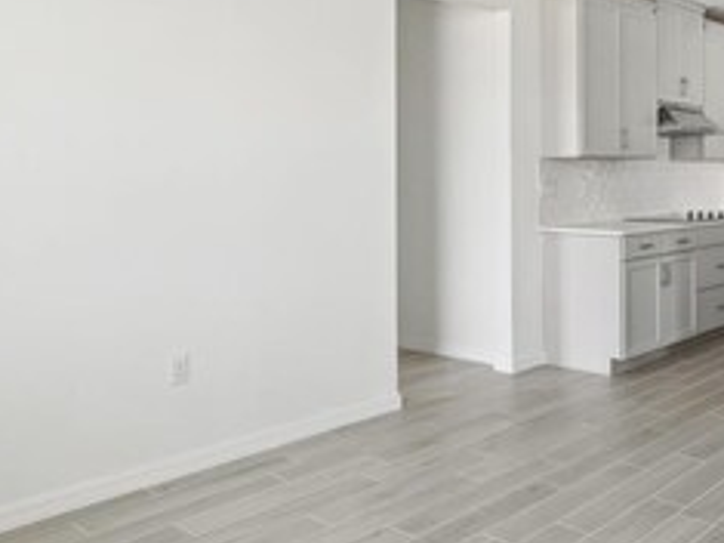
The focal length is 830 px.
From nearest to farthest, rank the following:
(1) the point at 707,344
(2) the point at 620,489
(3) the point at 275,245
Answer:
(2) the point at 620,489
(3) the point at 275,245
(1) the point at 707,344

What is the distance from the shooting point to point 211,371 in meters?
3.76

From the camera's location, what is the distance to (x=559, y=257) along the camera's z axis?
5.17m

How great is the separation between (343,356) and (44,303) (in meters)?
1.41

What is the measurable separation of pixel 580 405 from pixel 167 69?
260 centimetres

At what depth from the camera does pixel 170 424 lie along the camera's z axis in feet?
12.1

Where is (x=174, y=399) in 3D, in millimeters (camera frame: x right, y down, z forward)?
(-718, 489, 3674)

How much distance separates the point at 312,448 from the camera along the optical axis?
12.9 feet

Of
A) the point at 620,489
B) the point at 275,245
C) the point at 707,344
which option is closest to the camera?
the point at 620,489

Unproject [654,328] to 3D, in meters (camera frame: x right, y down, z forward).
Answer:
(1.84, 0.34, 5.00)

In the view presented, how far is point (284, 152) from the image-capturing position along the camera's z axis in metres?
3.88

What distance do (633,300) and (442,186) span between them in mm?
1418

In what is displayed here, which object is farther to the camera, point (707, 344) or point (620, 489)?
point (707, 344)

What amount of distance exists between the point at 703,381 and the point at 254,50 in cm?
312

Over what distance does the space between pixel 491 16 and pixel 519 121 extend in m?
0.67

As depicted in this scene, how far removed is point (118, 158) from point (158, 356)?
81 cm

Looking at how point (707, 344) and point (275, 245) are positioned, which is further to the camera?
point (707, 344)

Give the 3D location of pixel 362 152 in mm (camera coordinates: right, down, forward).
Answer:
(29, -610, 4164)

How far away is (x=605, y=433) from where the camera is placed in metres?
3.87

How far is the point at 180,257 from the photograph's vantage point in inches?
142

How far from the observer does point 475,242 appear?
5146 millimetres

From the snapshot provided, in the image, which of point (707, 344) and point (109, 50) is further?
point (707, 344)

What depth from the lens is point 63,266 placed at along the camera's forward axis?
334 cm
